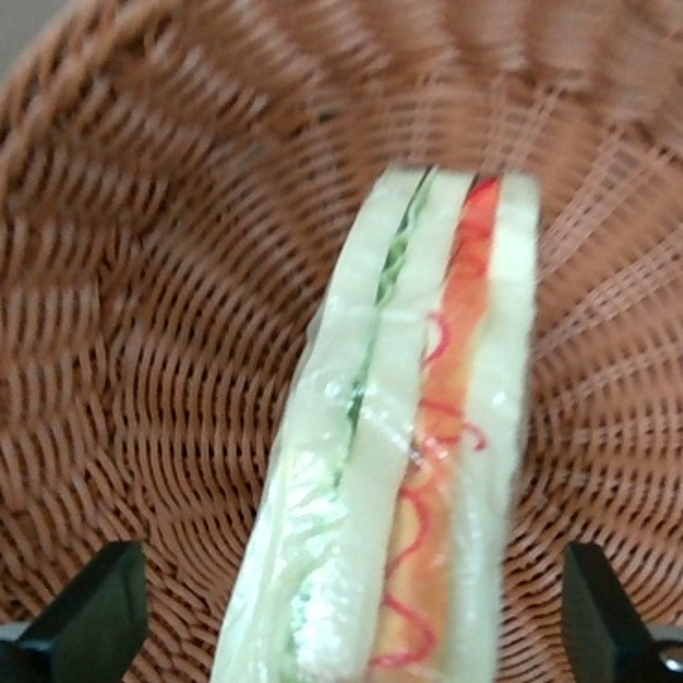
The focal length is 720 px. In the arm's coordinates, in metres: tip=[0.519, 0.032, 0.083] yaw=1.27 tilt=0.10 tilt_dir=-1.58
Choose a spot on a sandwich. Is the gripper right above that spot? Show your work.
Sandwich: at (399, 482)
Spot straight below the gripper: (359, 554)
Offset right in the picture ~ 0.012 m
Offset up in the picture ~ 0.023 m
Picture right, in the arm's axes = (cos(yaw), sin(yaw)) = (cos(1.27), sin(1.27)) = (0.296, 0.955)
Picture up, in the arm's axes = (-sin(yaw), cos(yaw)) = (-0.955, 0.296)
Move = offset right * picture right + offset up * picture up = 0.012 * (0.296, 0.955) + 0.023 * (-0.955, 0.296) = (-0.018, 0.018) m
Target = tip + move = (0.519, 0.032) + (-0.018, 0.018) = (0.501, 0.050) m
Length of the move = sqrt((-0.018)**2 + 0.018**2) = 0.025 m
Lined up (within 0.02 m)? 0.025 >= 0.02, so no
